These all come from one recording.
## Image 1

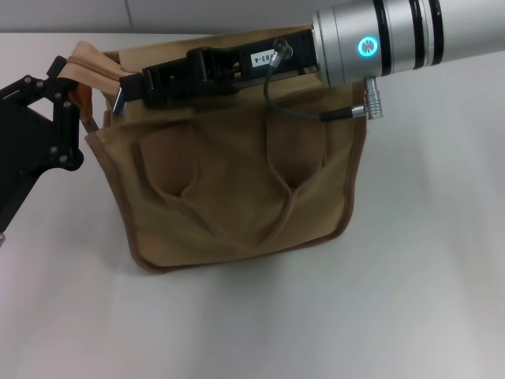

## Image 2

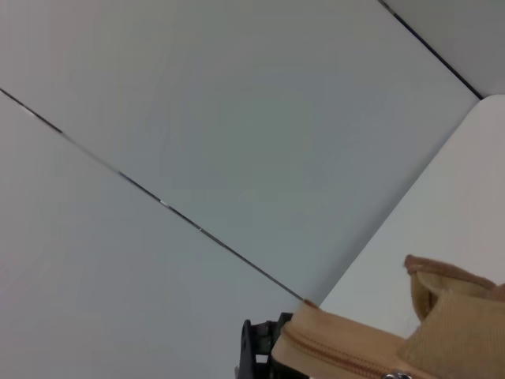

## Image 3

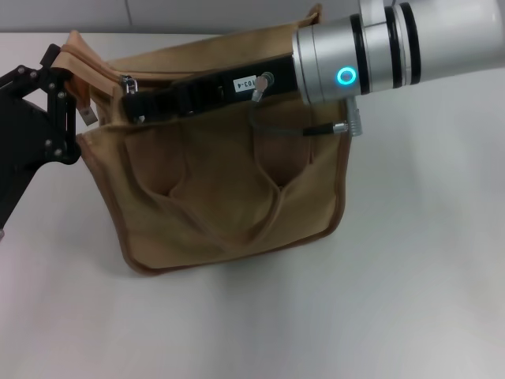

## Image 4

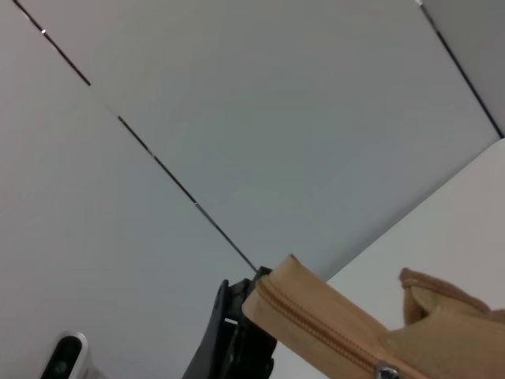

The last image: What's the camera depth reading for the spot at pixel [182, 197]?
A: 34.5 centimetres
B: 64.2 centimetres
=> B: 64.2 centimetres
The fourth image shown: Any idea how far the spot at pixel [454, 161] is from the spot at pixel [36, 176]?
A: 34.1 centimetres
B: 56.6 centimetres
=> B: 56.6 centimetres
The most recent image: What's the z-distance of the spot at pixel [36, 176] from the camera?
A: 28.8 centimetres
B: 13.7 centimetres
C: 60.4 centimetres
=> C: 60.4 centimetres
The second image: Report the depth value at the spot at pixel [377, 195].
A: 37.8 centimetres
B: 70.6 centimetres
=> B: 70.6 centimetres
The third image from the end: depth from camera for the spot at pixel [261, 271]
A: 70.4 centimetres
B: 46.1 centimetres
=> A: 70.4 centimetres
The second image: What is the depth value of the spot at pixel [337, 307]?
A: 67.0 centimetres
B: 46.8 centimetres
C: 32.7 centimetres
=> A: 67.0 centimetres
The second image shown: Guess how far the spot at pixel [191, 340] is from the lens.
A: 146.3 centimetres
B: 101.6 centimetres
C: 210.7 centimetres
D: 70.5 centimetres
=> D: 70.5 centimetres
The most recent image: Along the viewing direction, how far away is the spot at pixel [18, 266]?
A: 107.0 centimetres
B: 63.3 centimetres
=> B: 63.3 centimetres
